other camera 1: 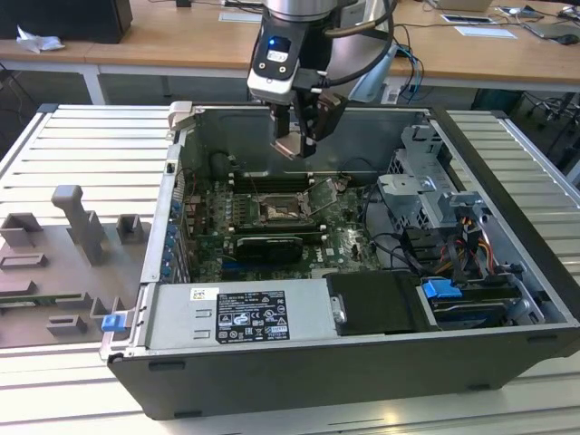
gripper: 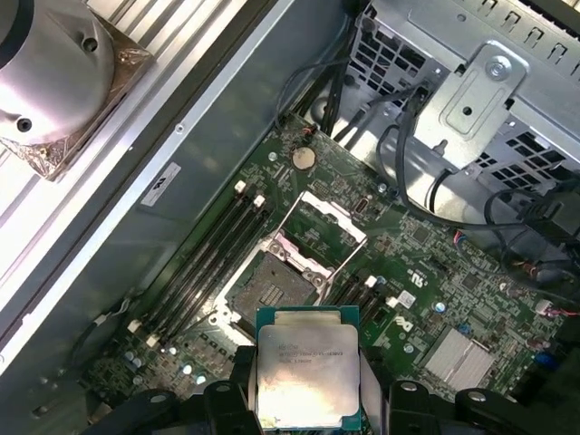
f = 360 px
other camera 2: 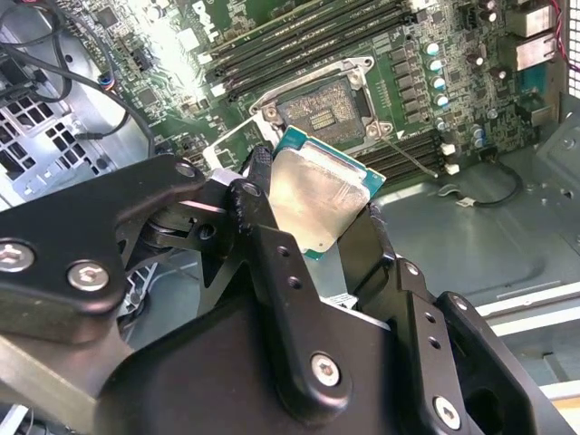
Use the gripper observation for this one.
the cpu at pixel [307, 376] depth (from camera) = 6.0in
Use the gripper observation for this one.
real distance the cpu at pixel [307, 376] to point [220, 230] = 7.4in
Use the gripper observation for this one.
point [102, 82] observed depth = 13.0in
